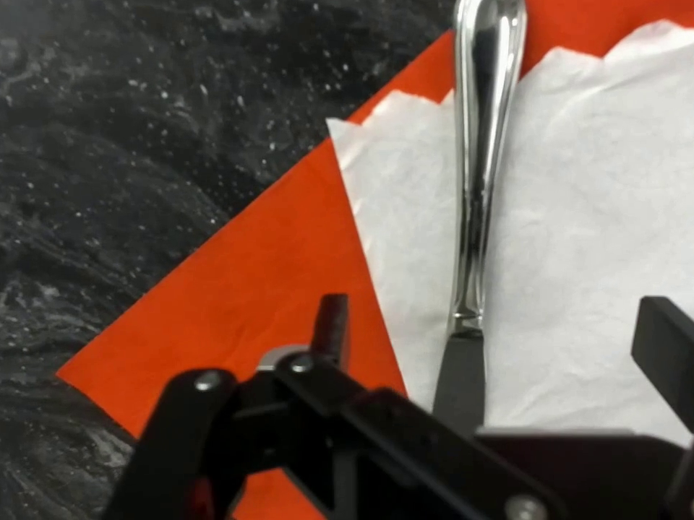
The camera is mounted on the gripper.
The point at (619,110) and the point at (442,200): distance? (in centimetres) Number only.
6.2
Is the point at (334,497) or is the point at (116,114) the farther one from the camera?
point at (116,114)
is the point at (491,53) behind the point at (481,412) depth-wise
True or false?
False.
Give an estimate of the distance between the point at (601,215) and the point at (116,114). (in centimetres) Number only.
16.1
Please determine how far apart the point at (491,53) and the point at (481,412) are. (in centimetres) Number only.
12.4
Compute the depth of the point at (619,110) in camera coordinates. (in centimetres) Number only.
16.0
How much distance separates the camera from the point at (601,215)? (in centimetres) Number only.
17.1
